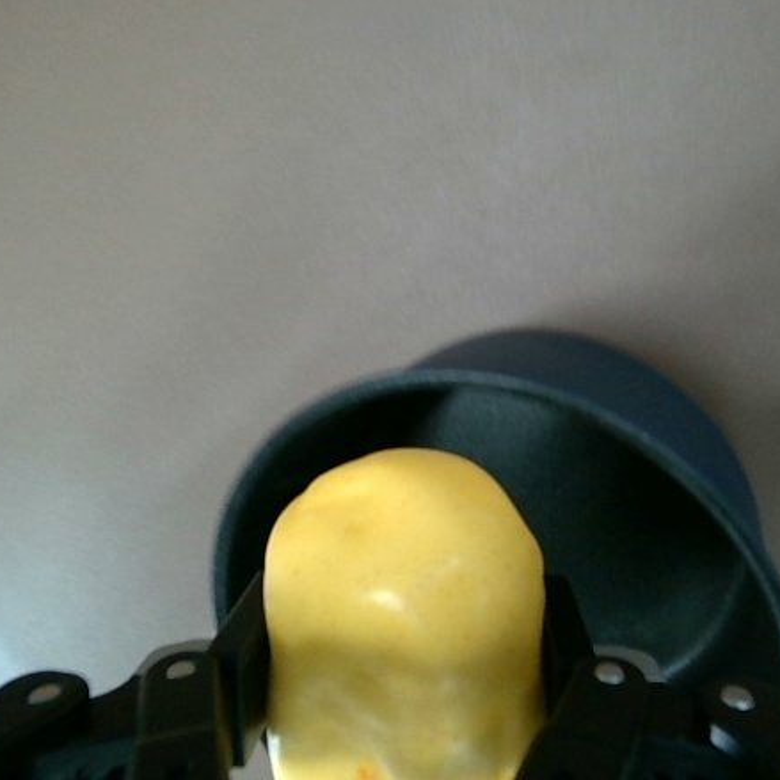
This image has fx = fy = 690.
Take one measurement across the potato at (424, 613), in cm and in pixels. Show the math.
Real size ~ 5.1 cm
Opposite edges: (265, 613), (544, 613)
Apparent size = 544 - 265 = 279 px
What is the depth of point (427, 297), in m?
0.257
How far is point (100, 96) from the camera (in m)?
0.286
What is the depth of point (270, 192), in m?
0.269
